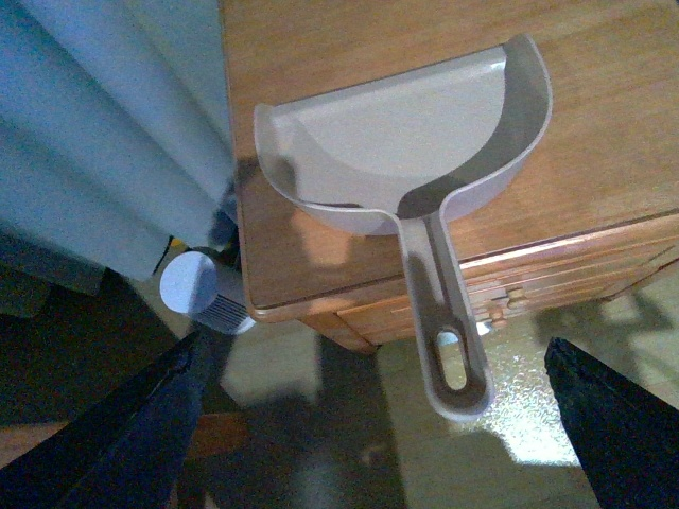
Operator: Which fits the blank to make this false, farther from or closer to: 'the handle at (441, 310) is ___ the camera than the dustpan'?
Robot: farther from
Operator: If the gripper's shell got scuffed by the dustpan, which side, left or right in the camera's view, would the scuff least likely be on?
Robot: left
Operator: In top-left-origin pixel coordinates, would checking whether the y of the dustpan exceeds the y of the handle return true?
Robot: no
